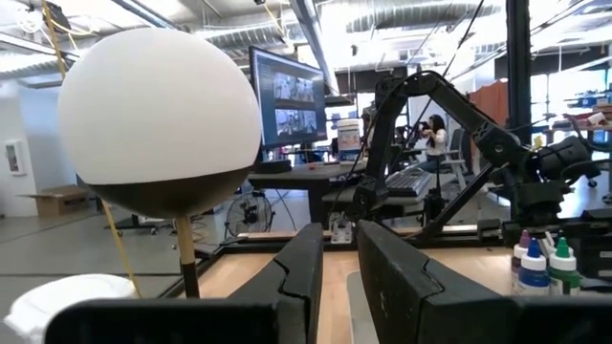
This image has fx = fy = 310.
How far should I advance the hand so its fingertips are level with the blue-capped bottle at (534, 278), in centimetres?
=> 23.2 centimetres
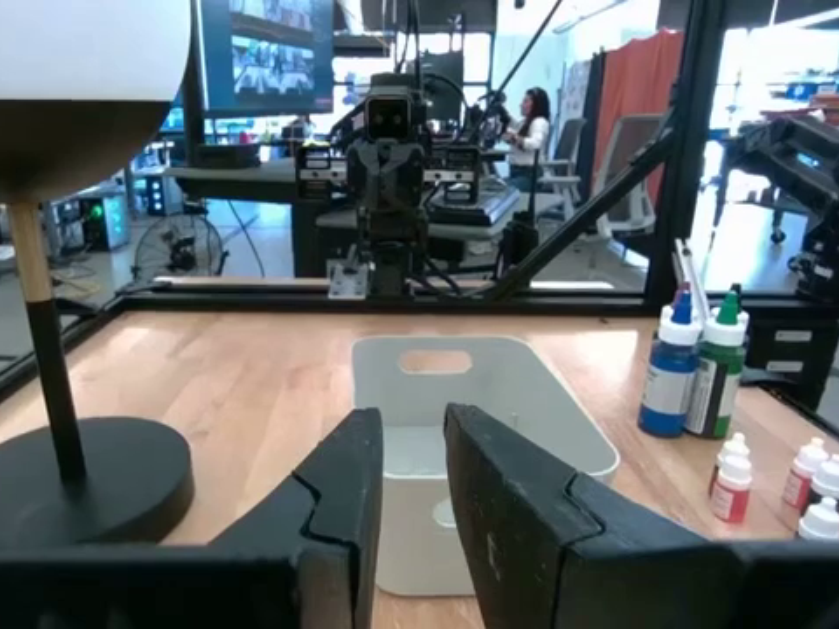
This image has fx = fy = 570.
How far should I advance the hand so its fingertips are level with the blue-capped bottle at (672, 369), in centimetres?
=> 29.7 centimetres
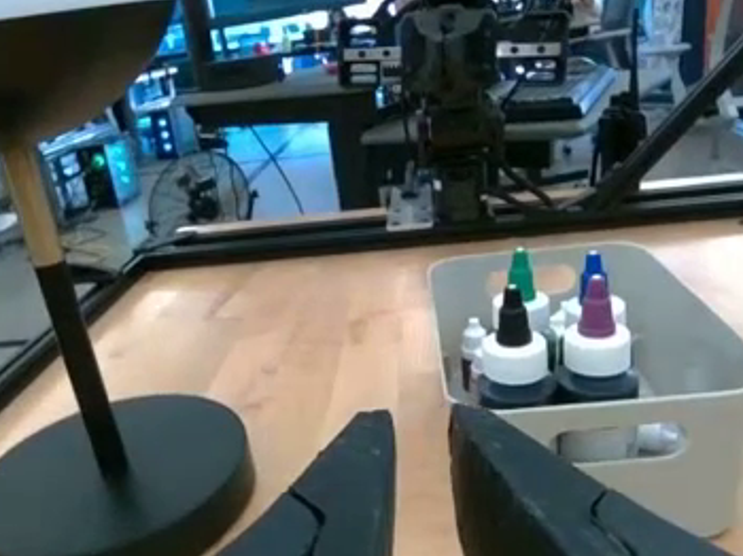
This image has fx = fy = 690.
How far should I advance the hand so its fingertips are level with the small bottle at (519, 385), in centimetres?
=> 16.4 centimetres
